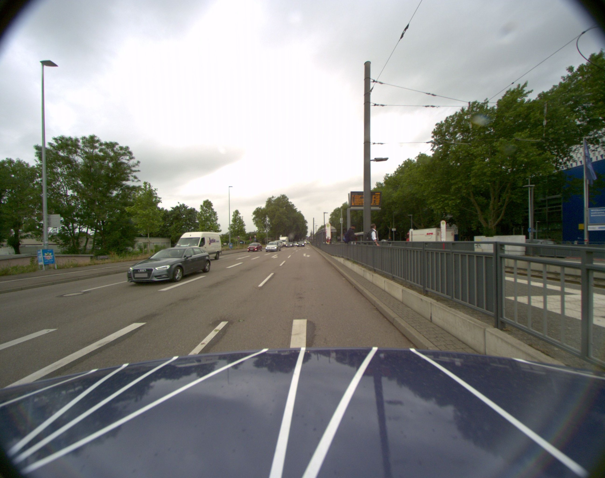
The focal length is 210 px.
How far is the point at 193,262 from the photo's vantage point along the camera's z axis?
988 centimetres

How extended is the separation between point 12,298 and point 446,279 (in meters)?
12.8

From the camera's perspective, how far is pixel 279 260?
18082mm

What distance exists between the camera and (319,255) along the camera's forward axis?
20.7 m

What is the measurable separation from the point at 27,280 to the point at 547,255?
28.2 m

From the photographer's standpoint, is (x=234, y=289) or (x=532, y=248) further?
(x=532, y=248)

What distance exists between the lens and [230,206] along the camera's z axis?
40.9 m

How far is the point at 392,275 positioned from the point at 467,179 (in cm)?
3604

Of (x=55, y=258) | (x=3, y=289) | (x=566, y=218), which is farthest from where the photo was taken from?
(x=566, y=218)

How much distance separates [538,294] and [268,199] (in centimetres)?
7591

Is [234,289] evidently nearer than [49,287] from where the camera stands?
Yes

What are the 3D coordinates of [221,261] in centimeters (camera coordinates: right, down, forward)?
(-736, 179, 1896)

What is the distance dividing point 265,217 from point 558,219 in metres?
77.9

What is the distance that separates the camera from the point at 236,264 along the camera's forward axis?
52.3 ft

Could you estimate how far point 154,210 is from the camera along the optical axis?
70.1 feet

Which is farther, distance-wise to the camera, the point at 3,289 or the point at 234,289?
the point at 3,289

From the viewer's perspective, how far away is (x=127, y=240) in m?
30.7

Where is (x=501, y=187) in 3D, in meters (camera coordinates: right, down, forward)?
(27.40, -7.44, 29.37)

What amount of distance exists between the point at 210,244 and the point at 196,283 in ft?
34.8

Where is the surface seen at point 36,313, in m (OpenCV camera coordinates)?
(-7.02, 1.89, 5.58)

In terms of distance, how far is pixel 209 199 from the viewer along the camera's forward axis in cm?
3477

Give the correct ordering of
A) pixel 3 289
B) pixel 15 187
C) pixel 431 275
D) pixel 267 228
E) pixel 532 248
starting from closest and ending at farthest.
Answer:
1. pixel 431 275
2. pixel 3 289
3. pixel 532 248
4. pixel 15 187
5. pixel 267 228

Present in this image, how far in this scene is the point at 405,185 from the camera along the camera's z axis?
44.8 meters
